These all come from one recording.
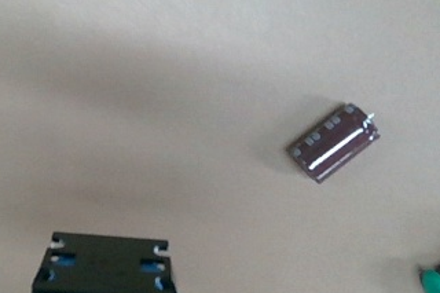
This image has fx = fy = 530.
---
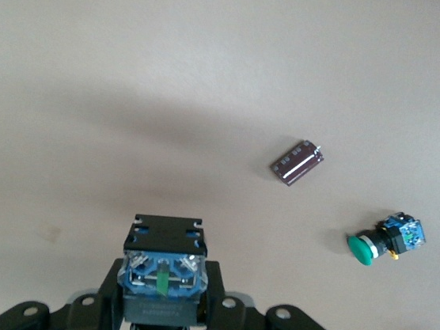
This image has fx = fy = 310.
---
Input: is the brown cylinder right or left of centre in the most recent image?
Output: right
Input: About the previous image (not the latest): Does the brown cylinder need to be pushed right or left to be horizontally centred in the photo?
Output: left
